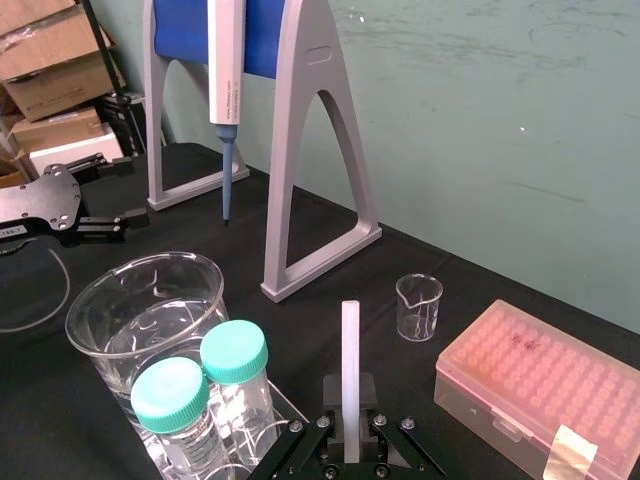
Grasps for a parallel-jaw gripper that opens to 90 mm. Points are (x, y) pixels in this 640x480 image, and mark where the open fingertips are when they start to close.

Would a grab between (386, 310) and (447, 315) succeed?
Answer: Yes

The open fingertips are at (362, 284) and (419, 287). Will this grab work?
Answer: No

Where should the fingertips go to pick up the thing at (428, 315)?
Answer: [[383, 308], [450, 317]]

